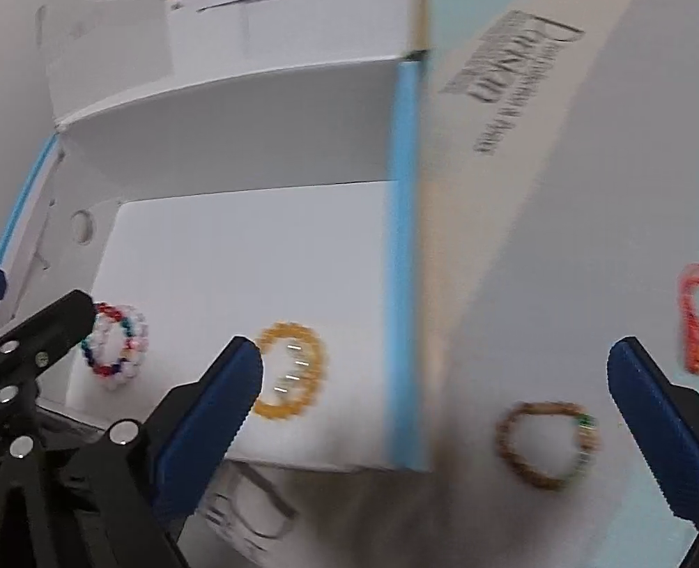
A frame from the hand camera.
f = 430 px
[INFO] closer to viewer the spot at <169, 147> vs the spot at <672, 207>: spot at <672, 207>
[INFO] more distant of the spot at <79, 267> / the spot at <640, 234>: spot at <79, 267>
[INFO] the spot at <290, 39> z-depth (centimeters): 45.4
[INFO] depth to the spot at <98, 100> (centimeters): 36.9
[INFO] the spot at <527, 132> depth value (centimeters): 33.9
